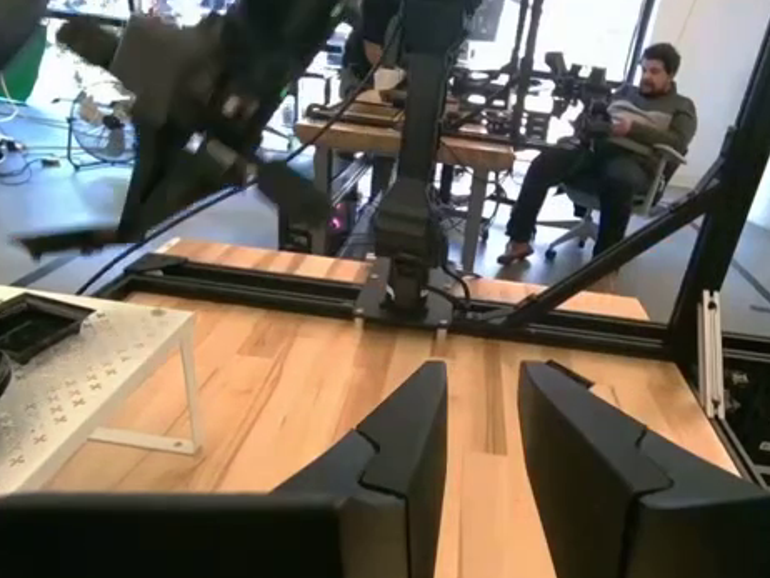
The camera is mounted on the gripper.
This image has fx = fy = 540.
Is the tool tip left of the square black plate at (x=27, y=322)? Yes or no? No.
If the hand keeps moving straight where it points, how far until the fingertips are level with the square black plate at (x=27, y=322)? Use a full sentence. The remaining forward travel before the fingers are even with the square black plate at (x=27, y=322) is 24.5 cm.
